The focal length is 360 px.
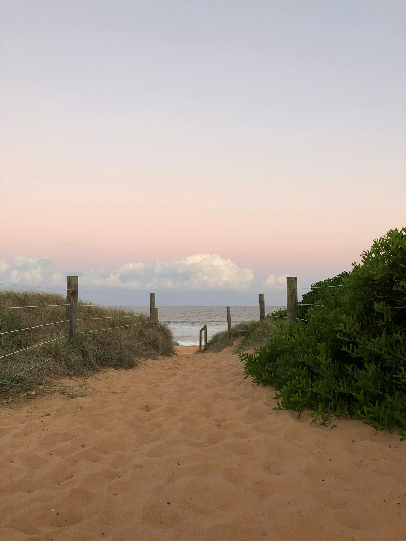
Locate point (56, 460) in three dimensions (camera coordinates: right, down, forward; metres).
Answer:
(-1.37, 1.77, 3.33)

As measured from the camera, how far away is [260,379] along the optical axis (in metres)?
5.66

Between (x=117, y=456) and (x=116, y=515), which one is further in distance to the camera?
(x=117, y=456)

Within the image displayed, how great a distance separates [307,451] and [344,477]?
0.43 meters

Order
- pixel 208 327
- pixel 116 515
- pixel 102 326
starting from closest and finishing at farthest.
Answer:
pixel 116 515
pixel 102 326
pixel 208 327

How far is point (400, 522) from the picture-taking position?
2.23 metres

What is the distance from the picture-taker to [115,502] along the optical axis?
2600mm

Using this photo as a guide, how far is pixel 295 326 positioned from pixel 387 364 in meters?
2.12

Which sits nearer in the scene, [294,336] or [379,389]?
[379,389]

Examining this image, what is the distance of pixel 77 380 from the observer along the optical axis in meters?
6.44

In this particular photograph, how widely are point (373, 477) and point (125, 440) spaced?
92.6 inches

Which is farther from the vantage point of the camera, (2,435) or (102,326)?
(102,326)

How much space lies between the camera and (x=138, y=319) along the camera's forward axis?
1137 cm

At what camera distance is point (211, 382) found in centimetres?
644

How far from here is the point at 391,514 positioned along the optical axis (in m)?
2.31

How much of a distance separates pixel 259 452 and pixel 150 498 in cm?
114

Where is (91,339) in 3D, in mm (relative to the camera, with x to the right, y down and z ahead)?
(-2466, 1524, 7953)

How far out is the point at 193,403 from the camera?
5.02 metres

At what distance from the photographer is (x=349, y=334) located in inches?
164

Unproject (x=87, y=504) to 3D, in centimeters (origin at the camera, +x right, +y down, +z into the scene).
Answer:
(-85, 171, 262)

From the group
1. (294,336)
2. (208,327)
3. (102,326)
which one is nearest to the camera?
(294,336)

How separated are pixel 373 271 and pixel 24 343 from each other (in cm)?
630

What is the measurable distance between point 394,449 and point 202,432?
186cm
